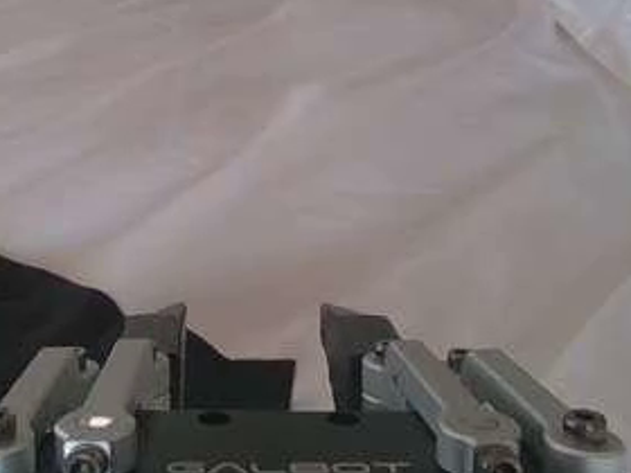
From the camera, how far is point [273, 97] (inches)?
21.4 in
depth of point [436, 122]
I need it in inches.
20.3 in
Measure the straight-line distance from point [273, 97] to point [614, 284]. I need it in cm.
25.4 cm
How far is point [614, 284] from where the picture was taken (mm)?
361 mm
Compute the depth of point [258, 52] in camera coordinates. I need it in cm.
62.8 cm
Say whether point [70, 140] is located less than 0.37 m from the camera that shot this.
No
